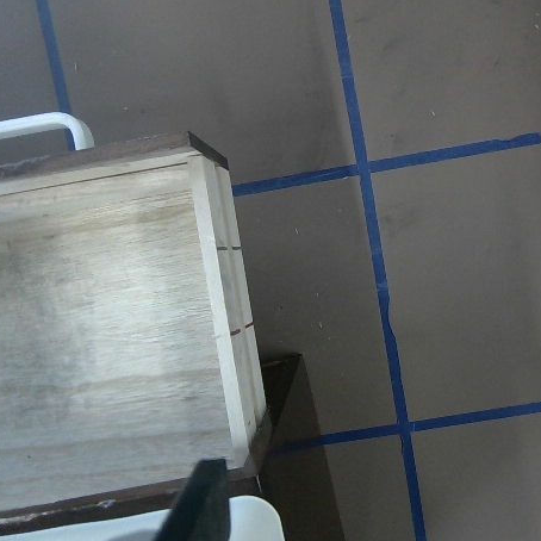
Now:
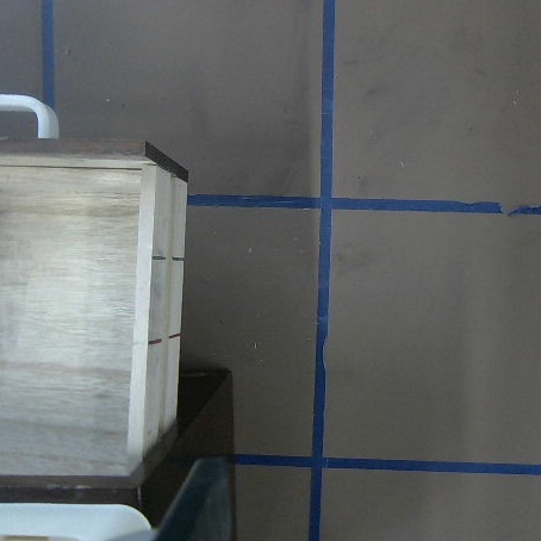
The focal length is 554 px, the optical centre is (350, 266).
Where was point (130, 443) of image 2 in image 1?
[233, 436]
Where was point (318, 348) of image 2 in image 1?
[383, 315]
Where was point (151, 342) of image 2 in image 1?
[233, 333]
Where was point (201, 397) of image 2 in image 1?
[282, 383]
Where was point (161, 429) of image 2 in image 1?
[257, 418]
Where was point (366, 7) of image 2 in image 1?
out of view
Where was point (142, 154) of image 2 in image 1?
[187, 145]
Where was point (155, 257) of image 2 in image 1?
[219, 248]
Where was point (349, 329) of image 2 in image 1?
[411, 290]
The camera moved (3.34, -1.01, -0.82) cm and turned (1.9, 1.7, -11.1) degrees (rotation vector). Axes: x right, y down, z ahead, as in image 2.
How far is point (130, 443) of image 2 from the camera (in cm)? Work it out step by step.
Same point in image 1: (233, 436)
Lens distortion: small
With the camera's turn undone = (233, 436) rotated by (-1.9, -1.7, 11.1) degrees = (182, 430)
Parallax in x = 182 - 130 = 52 px
Pixels from centre = 182 - 350 = -168 px
Depth = (focal length · move right - pixels from centre · move ahead) / parallax = (554 · 3.34 - (-168) · (-0.82)) / 52 = (1850.36 - 137.76) / 52 = 1712.6 / 52 = 32.9 cm
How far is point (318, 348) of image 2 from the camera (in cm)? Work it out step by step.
Same point in image 1: (383, 315)
Lens distortion: small
With the camera's turn undone = (383, 315) rotated by (-1.9, -1.7, 11.1) degrees = (355, 337)
Parallax in x = 355 - 318 = 37 px
Pixels from centre = 355 - 350 = 5 px
Depth = (focal length · move right - pixels from centre · move ahead) / parallax = (554 · 3.34 - 5 · (-0.82)) / 37 = (1850.36 - (-4.1)) / 37 = 1854.46 / 37 = 50.1 cm
